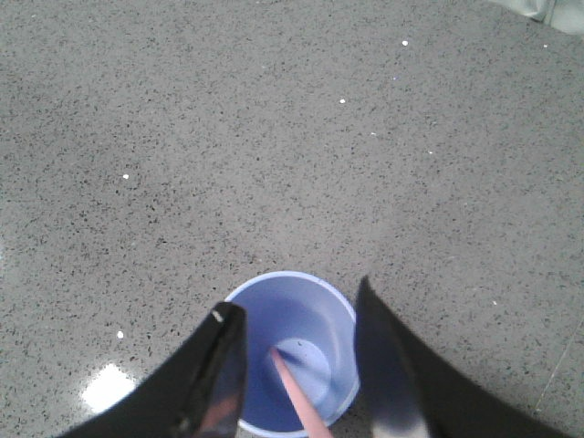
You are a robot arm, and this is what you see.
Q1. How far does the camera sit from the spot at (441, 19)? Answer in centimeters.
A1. I'd say 47 cm.

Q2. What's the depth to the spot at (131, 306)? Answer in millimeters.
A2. Maybe 342 mm.

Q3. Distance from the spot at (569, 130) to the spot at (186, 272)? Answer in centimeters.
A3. Estimated: 35 cm.

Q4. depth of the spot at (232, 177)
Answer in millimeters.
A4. 391 mm, roughly.

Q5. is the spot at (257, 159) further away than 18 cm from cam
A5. yes

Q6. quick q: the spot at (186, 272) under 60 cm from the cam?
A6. yes

